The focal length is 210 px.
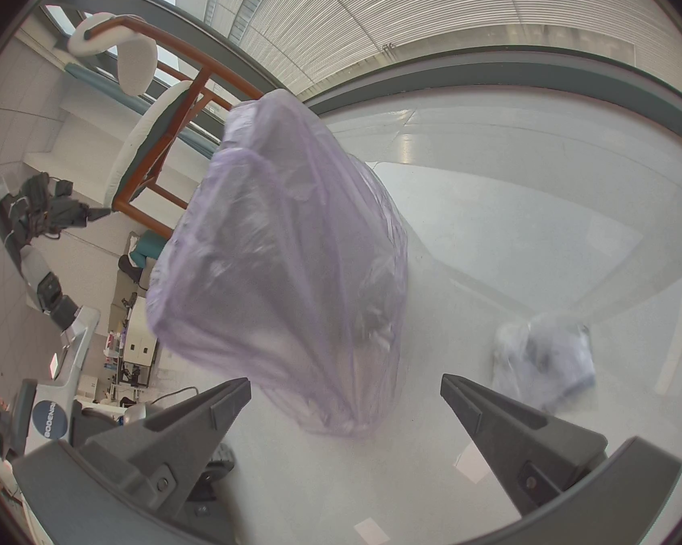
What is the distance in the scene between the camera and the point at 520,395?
114 millimetres

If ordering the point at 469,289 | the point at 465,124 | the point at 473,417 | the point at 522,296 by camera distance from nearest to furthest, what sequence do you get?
the point at 473,417 < the point at 522,296 < the point at 469,289 < the point at 465,124

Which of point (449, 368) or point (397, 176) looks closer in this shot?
point (449, 368)

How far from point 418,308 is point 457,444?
0.526ft

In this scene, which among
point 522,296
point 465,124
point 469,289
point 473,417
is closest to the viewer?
point 473,417

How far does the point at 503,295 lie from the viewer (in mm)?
179

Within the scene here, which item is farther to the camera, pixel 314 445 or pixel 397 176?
pixel 397 176

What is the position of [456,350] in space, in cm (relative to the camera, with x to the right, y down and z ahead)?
(12.4, 8.3, 19.7)

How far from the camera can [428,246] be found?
0.26m

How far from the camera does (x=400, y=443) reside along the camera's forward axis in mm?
189

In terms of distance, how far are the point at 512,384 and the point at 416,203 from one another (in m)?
0.26

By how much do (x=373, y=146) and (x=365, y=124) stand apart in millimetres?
127

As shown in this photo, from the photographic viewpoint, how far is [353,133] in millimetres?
508

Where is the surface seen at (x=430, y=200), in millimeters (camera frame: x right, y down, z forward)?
(128, -105, 278)

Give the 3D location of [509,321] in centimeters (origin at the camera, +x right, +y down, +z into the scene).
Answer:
(16.6, 4.7, 16.6)

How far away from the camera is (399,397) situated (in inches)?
8.57

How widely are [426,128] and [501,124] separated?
0.461 ft

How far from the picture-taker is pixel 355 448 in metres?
0.22

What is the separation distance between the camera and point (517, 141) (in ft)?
0.65

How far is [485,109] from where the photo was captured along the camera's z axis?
247 mm

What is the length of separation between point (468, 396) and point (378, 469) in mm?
223

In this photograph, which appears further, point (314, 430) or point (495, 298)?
point (314, 430)

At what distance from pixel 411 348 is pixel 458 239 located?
14.5 cm
